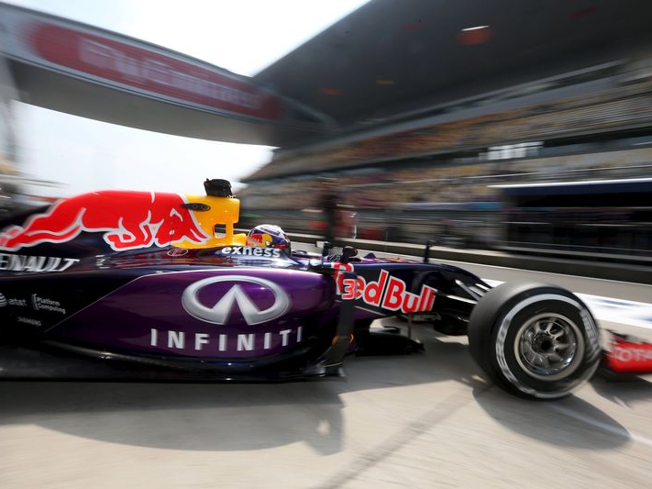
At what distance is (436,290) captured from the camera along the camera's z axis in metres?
2.89

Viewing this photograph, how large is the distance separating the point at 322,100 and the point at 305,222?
54.2 ft

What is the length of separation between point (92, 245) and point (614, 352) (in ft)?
11.0

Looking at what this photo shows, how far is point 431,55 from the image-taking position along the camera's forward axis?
72.0ft

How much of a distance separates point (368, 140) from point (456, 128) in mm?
8581

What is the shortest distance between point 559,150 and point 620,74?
457 centimetres

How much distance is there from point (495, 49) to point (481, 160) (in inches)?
251

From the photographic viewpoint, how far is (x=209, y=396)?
2128mm

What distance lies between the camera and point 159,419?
186 centimetres

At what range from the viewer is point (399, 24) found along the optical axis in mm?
20204

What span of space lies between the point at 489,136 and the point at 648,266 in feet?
38.9

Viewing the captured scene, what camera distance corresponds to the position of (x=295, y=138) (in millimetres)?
39843

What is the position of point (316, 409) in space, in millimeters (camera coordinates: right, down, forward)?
(-51, 887, 2066)

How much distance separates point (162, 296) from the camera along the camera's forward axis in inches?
78.1

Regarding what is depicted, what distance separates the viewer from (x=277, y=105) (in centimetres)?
3646

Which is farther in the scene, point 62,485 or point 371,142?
point 371,142

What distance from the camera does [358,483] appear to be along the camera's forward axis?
1498mm

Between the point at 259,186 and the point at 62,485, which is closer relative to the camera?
the point at 62,485

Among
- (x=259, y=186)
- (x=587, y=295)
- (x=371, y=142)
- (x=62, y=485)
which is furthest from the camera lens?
(x=259, y=186)

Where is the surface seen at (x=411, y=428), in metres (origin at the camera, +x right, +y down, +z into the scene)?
(0.42, 0.92, 1.92)

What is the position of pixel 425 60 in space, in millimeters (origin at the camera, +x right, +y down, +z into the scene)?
(5799, -10725, 22500)

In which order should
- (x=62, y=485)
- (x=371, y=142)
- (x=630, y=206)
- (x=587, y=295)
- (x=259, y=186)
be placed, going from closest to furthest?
(x=62, y=485)
(x=587, y=295)
(x=630, y=206)
(x=371, y=142)
(x=259, y=186)
